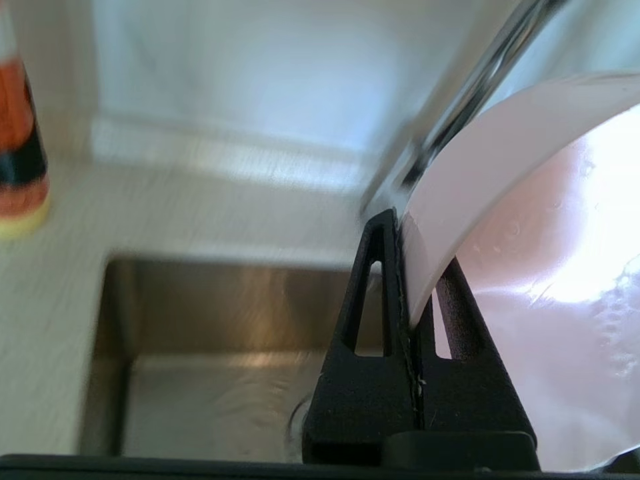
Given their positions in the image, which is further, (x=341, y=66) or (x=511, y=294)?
(x=341, y=66)

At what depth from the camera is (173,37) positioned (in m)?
0.396

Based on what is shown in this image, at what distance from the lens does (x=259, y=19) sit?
39.2 cm

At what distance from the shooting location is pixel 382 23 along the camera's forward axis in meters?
0.409

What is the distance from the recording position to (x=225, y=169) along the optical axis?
0.497 m

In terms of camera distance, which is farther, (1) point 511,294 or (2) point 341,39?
(2) point 341,39

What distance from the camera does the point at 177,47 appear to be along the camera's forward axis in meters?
0.403

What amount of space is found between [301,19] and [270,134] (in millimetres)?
133

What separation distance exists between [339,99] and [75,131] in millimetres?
265

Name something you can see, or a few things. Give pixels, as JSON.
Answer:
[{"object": "pale pink bowl", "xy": [601, 266]}]

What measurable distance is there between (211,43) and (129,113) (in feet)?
0.375

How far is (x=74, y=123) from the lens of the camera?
0.439m

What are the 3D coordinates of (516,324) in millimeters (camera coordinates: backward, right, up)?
(-171, 80, -34)

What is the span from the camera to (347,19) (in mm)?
402

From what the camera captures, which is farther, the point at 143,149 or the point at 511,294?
the point at 143,149

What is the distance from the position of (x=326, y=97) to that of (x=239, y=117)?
0.094 metres

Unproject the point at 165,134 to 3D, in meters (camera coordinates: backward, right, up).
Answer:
(-0.464, -0.159, 0.109)

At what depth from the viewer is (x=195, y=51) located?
40.8 centimetres
